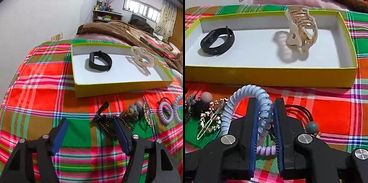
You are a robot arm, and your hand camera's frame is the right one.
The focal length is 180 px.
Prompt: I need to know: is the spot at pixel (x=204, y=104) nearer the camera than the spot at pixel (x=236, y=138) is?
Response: no

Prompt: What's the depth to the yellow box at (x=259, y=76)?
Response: I'd estimate 220 millimetres.

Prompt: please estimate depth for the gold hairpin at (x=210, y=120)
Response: That's 196 millimetres.

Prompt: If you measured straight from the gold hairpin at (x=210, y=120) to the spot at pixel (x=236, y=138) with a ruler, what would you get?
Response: 127 millimetres

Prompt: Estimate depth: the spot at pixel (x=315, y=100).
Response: Looks like 213 millimetres.

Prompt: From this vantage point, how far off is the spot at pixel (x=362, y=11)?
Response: It's about 414 millimetres away.

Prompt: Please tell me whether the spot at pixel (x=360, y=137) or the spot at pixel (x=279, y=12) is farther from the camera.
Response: The spot at pixel (x=279, y=12) is the more distant one.

